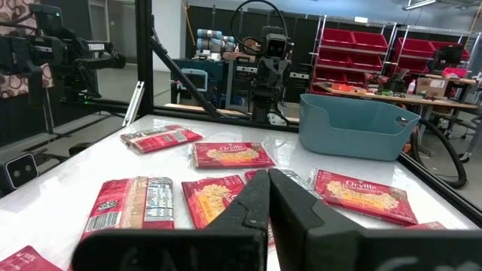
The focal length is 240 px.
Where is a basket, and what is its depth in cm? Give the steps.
Pixel: (372, 138)
Edge pixels: (300, 121), (410, 134)
Apparent span = √((410 - 300)² + (134 - 121)²) = 111 px
Actual span ≈ 25.2 cm
Depth = focal length × actual span / apparent span = 240 × 25.2 / 111 = 54.5 cm
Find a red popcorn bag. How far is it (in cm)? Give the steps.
Pixel: (242, 154)
Edge pixels: (193, 155), (267, 154)
Apparent span = √((267 - 193)² + (155 - 154)²) = 74 px
Actual span ≈ 16.0 cm
Depth = focal length × actual span / apparent span = 240 × 16.0 / 74 = 51.9 cm
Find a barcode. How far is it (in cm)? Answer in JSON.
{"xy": [99, 222], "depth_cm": 29.5}
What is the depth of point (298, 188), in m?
0.08
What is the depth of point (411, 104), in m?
2.99
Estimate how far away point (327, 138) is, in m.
0.56
